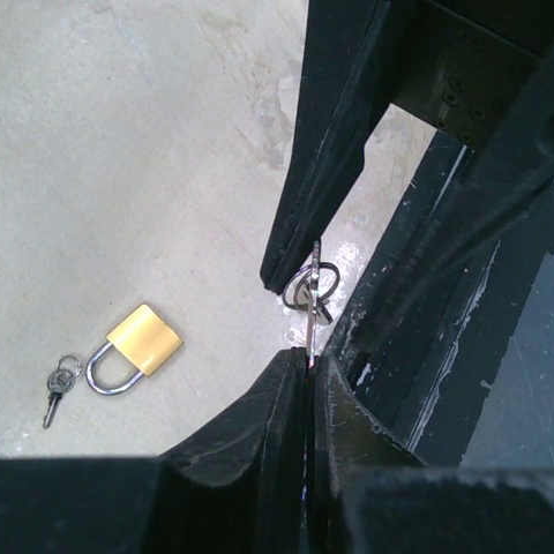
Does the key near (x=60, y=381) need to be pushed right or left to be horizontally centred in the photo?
Right.
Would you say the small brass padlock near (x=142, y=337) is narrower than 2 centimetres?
No.
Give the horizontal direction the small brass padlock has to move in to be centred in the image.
Right.
